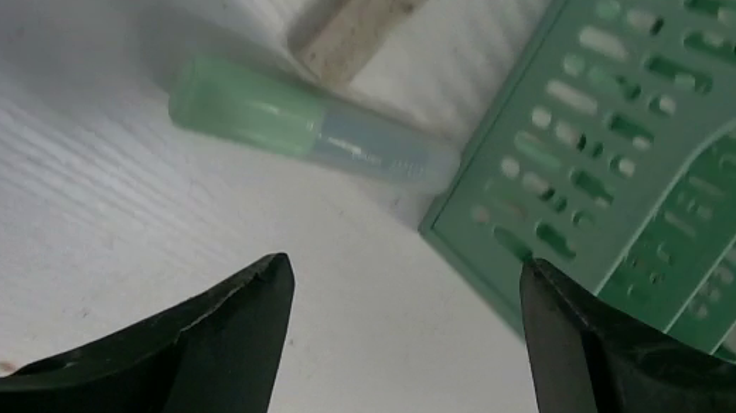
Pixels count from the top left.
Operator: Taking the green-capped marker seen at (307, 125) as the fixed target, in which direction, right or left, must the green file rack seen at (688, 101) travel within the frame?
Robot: left
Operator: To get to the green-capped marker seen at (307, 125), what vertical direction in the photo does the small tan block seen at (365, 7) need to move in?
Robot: down
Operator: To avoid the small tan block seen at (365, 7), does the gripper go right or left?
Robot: right
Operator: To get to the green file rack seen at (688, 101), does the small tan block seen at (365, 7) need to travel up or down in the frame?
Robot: down
